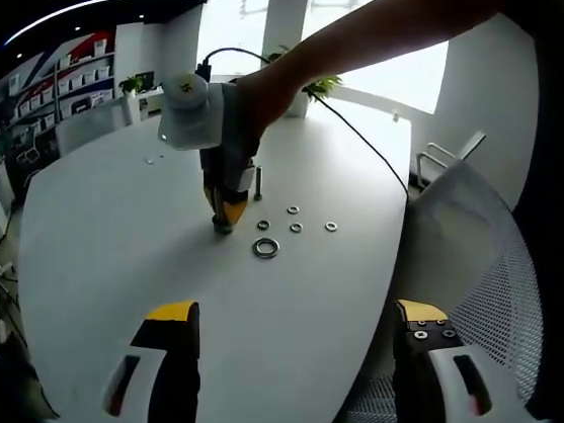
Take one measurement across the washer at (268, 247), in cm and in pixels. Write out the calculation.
Physical span ≈ 3.6 cm
Edge pixels: (252, 247), (278, 247)
Apparent span = 278 - 252 = 26 px
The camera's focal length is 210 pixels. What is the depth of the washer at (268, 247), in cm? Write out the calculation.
Depth = focal length · physical span / apparent span = 210 · 3.6 / 26 = 29.1 cm
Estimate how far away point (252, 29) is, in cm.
209.8
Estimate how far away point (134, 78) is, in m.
1.801
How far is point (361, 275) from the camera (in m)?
0.262
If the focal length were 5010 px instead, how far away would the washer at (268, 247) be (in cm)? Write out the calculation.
Depth = focal length · physical span / apparent span = 5010 · 3.6 / 26 = 693.7 cm
